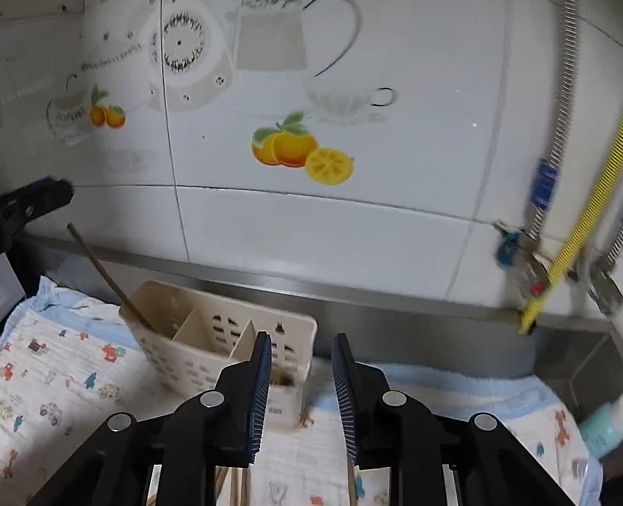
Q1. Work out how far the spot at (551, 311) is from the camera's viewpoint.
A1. Approximately 0.320m.

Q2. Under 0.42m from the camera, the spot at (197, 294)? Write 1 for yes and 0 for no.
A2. 1

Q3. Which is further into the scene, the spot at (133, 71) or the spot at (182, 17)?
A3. The spot at (133, 71) is the more distant one.

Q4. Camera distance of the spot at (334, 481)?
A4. Maybe 0.262m.

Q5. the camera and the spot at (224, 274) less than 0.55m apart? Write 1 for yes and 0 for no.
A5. 1

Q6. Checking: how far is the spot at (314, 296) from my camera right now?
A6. Estimated at 0.351m.

